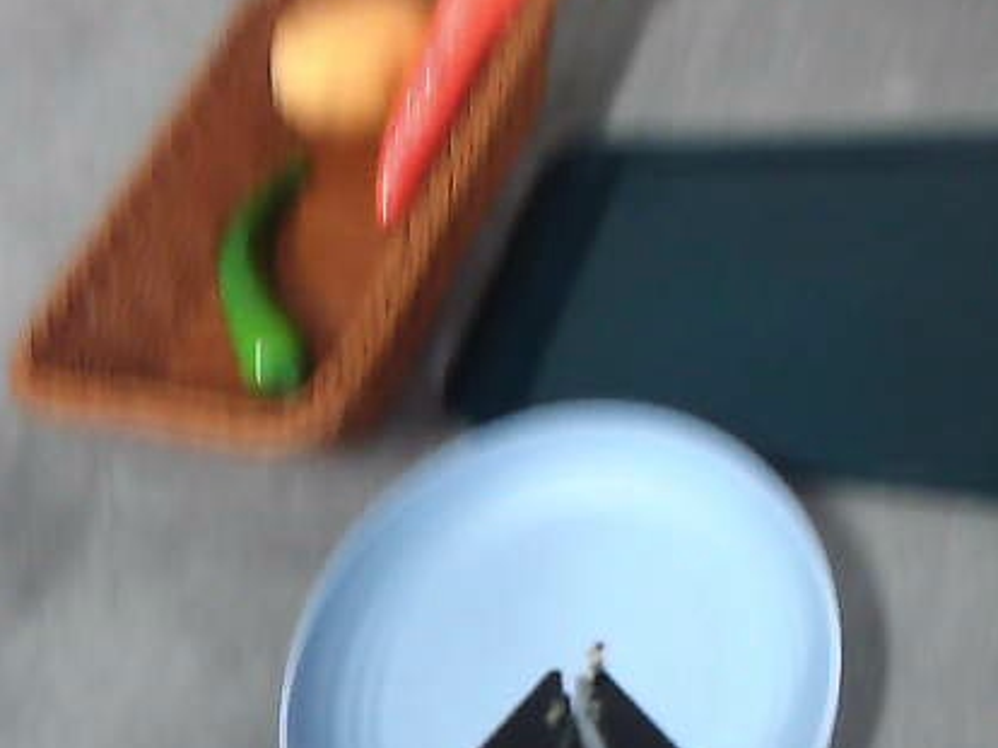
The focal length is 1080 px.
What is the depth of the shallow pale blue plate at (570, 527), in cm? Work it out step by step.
Physical size ≈ 19.8 cm
Edges: (289, 657), (834, 605)
Apparent size = √((834 − 289)² + (657 − 605)²) = 547 px
Distance = focal length × physical size ÷ apparent size = 1080 × 19.8 ÷ 547 = 39.1 cm
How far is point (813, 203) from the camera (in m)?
0.434
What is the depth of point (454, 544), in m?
0.425
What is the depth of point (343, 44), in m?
0.498
